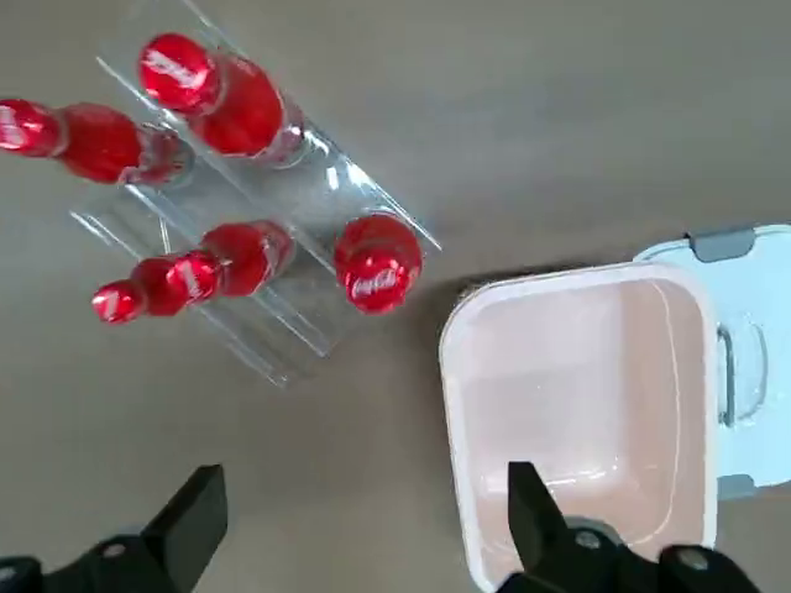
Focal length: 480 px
In which lateral direction, left or right, does the Coca-Cola bottle at (226, 98) sit relative to the gripper? Tell me briefly.
Answer:
Looks like left.
Does the TCP fall short of the Coca-Cola bottle at (226, 98) after 0.029 meters along its heading? (Y/N)
Answer:
Y.
